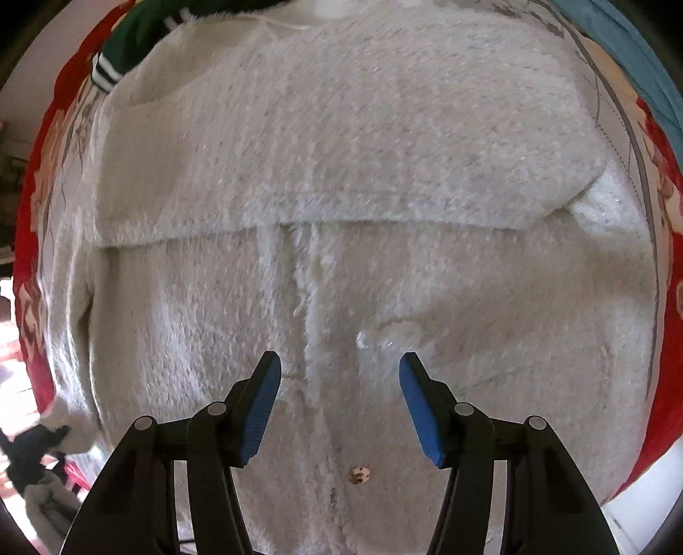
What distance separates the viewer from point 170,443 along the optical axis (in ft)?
0.184

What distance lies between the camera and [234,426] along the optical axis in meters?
0.066

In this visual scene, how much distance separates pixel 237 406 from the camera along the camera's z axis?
7.5cm

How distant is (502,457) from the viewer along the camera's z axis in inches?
2.23
